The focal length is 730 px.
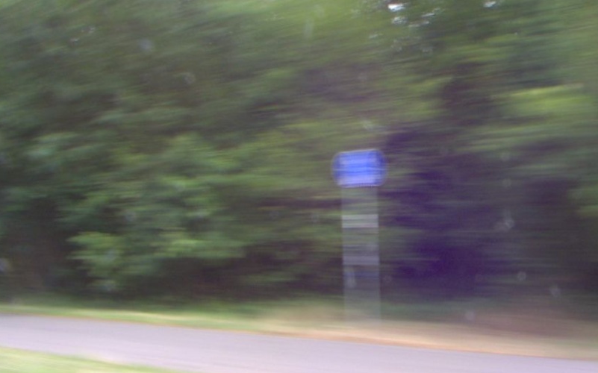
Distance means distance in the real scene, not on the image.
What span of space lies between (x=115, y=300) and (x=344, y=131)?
7.55 meters

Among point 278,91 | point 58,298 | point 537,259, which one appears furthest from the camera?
point 58,298

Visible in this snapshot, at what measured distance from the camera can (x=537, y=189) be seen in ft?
40.0

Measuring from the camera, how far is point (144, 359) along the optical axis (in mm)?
10614

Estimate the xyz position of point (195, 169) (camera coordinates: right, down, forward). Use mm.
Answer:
(-2366, -360, 18367)

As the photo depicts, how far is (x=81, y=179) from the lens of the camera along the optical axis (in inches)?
768

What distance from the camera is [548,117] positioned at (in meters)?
10.3

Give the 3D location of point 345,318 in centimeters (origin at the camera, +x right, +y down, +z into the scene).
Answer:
(96, 259, 1487)

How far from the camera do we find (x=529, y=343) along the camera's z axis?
10.6 meters

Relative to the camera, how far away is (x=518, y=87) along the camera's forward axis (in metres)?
12.5

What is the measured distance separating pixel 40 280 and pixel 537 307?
15.4 m

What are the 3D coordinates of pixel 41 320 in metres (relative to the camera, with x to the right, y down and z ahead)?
(-5.41, 2.83, 17.05)

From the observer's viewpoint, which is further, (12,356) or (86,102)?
(86,102)

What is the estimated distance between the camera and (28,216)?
861 inches

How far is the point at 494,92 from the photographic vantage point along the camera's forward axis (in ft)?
53.1

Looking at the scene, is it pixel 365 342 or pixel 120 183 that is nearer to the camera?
pixel 365 342

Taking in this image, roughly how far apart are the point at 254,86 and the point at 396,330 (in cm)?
907

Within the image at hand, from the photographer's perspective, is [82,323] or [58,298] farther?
[58,298]

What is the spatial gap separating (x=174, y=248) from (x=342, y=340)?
19.4ft

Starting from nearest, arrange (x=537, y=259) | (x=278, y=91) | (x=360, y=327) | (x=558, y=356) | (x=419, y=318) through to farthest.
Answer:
(x=558, y=356), (x=537, y=259), (x=360, y=327), (x=419, y=318), (x=278, y=91)

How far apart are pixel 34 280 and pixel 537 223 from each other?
15.7m

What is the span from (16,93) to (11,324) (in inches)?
340

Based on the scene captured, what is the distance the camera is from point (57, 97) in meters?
23.3
